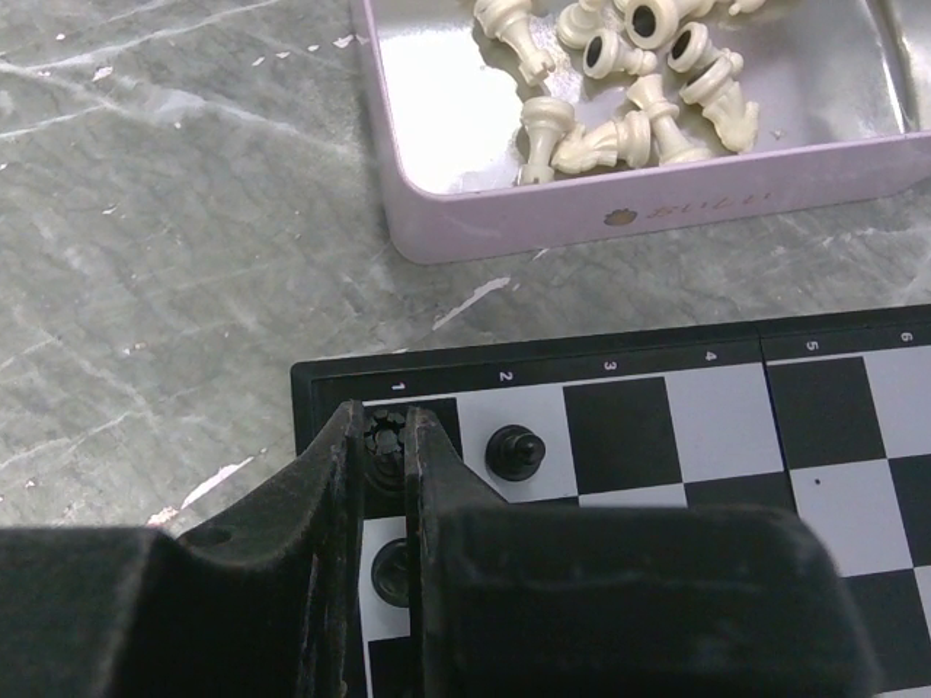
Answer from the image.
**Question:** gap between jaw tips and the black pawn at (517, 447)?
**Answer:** 4.4 centimetres

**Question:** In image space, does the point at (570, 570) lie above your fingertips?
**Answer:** no

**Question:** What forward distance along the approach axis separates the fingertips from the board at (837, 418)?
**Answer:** 2.4 centimetres

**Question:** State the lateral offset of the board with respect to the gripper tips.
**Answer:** right: 13.4 centimetres

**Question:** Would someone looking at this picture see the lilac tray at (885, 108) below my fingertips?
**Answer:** no

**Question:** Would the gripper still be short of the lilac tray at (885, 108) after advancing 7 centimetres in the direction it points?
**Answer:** yes

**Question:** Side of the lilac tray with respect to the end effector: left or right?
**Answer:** right

